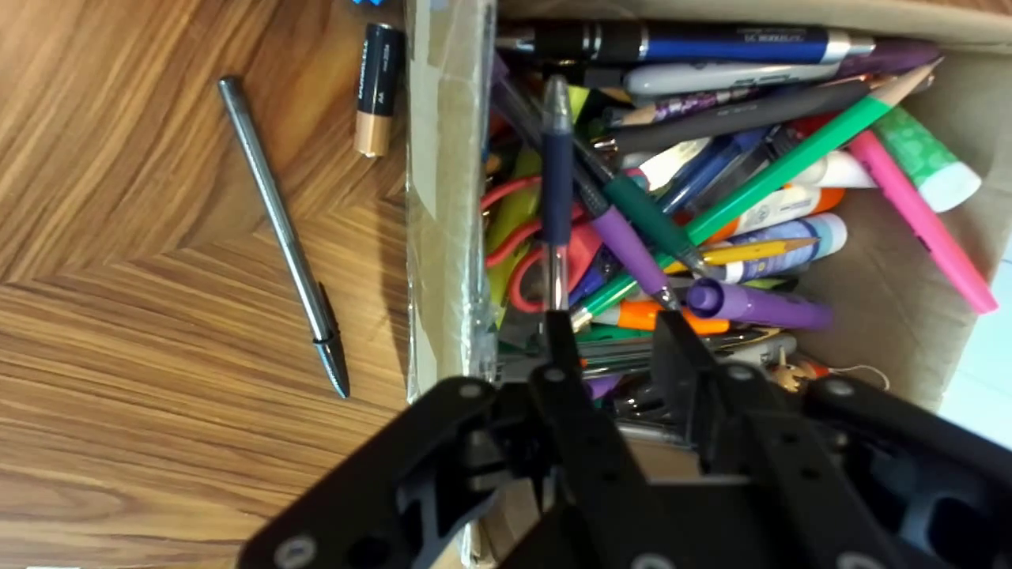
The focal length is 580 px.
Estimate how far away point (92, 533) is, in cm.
27.2
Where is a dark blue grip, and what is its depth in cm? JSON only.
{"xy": [558, 178], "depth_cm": 19.0}
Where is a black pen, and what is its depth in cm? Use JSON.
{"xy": [278, 224], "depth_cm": 24.0}
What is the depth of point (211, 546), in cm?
29.6
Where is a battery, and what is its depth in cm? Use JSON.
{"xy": [379, 92], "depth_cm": 22.4}
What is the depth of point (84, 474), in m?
0.260
